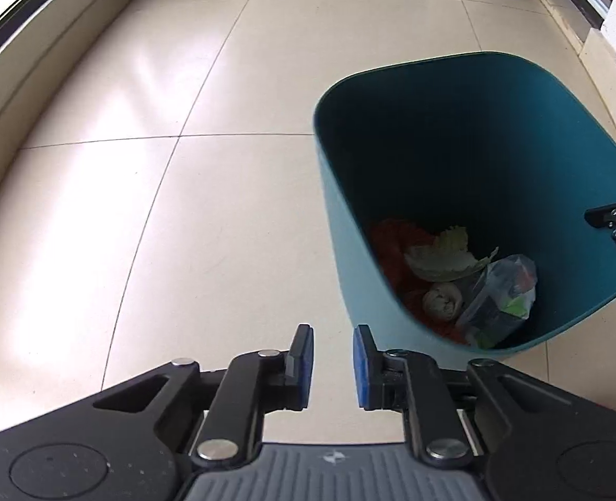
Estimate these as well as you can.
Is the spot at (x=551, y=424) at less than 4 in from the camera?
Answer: yes
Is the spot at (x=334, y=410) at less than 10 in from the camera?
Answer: no
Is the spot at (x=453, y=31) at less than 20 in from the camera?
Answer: no
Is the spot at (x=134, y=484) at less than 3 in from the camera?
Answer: yes
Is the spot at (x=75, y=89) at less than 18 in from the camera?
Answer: no
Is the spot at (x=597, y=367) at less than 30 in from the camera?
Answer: yes
